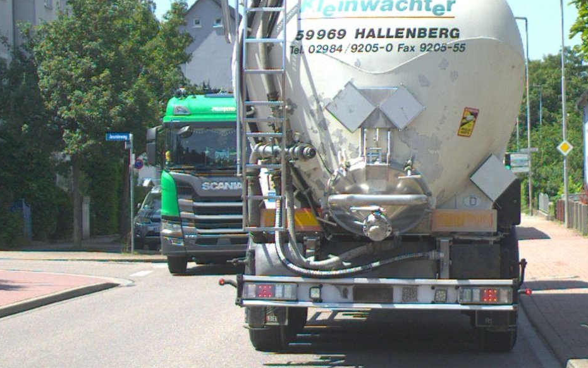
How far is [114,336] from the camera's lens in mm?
23526

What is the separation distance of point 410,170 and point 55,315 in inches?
438

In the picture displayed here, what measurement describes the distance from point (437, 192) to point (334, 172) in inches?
34.8

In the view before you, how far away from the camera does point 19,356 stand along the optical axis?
68.3 ft

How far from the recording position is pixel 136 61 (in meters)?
52.5

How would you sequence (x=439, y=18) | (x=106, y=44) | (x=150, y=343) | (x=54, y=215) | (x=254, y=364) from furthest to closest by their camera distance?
(x=54, y=215) → (x=106, y=44) → (x=150, y=343) → (x=254, y=364) → (x=439, y=18)

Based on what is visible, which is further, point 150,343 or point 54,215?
point 54,215

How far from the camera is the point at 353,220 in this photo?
1818 centimetres

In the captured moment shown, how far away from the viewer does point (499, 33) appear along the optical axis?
17.7 meters

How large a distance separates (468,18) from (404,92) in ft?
2.66

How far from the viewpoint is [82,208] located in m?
60.7

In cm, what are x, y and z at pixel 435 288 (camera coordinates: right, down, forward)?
(114, 84, 1747)

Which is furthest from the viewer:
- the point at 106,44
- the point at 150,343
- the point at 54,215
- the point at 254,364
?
the point at 54,215

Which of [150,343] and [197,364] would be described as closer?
[197,364]

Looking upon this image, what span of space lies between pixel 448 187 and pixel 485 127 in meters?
0.58

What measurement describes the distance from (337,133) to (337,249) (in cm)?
109

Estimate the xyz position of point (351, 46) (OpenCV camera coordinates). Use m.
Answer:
(0.47, -1.10, 17.55)

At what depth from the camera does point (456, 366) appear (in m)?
19.0

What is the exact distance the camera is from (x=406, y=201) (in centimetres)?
1719

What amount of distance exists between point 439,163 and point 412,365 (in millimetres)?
2243

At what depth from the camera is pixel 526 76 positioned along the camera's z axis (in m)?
17.9

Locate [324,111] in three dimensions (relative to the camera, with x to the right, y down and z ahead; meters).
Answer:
(0.25, -0.58, 17.69)

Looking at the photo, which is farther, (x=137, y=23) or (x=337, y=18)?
(x=137, y=23)
